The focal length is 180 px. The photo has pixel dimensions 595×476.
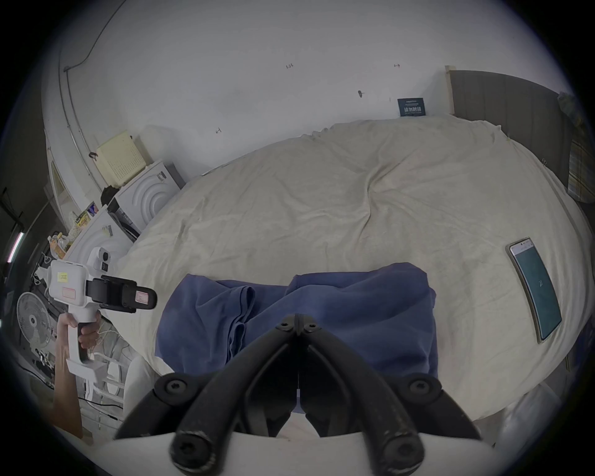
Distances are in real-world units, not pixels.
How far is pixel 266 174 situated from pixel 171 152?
1300mm

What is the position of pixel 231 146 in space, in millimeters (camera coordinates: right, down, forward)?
(-482, -675, 1121)

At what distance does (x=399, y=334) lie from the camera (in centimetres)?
13.1

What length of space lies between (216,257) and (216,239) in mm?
69

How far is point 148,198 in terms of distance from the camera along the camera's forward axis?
1018 mm

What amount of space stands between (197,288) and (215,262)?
2.97 inches

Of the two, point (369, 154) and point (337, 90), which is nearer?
point (369, 154)

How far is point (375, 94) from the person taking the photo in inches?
28.67

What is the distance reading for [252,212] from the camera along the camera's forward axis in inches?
16.99

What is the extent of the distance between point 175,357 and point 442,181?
57.5 centimetres

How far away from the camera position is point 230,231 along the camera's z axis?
0.406 m

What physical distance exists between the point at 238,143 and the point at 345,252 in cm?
120.6

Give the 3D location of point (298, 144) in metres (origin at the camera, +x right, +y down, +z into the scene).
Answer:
(0.005, -0.444, 0.764)

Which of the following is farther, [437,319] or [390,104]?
[390,104]

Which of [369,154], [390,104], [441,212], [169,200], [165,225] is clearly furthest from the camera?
[169,200]

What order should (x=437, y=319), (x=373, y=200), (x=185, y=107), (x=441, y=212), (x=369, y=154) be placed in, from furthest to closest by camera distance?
(x=185, y=107) > (x=369, y=154) > (x=373, y=200) > (x=441, y=212) > (x=437, y=319)

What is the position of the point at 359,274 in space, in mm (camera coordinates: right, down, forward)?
(73, 43, 196)

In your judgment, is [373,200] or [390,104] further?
[390,104]

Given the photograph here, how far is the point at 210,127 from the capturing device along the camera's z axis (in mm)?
1027

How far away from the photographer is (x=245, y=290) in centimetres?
23.5

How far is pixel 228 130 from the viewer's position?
1.035 meters

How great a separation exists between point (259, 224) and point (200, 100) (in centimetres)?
122.5

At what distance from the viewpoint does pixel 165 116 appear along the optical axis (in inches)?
37.33
